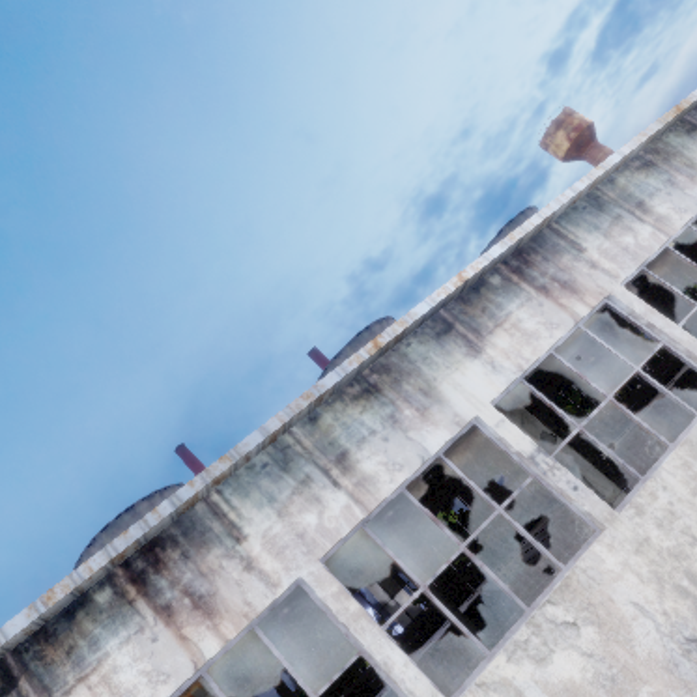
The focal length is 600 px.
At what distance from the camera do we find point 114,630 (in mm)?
7561

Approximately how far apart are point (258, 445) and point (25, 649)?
14.2 feet

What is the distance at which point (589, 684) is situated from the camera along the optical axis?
8.22 m

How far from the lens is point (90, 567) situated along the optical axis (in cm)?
760

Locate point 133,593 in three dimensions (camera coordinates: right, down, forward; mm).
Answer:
(-3078, 3513, 7883)

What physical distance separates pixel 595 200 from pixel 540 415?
660 inches

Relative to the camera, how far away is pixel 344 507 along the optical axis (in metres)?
9.12

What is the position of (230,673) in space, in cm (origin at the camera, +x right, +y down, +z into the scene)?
(-493, 1360, 2308)

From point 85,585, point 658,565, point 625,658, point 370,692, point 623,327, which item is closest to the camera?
point 85,585

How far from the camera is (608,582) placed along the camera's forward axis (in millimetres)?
9104

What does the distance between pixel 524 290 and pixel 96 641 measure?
381 inches

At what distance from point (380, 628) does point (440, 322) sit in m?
5.62

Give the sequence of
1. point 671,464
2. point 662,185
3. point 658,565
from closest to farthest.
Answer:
point 658,565
point 671,464
point 662,185

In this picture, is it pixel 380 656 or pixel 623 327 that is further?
pixel 623 327

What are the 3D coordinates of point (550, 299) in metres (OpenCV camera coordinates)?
(3.76, -0.82, 12.15)

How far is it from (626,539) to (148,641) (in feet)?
24.1

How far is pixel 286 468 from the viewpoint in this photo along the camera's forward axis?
934 centimetres

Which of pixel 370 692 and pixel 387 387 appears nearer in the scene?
pixel 387 387

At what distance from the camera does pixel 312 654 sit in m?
30.3

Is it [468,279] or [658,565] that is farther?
[468,279]

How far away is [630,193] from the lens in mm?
14205

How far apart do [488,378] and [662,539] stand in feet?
12.0

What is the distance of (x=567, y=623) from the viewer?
28.4ft
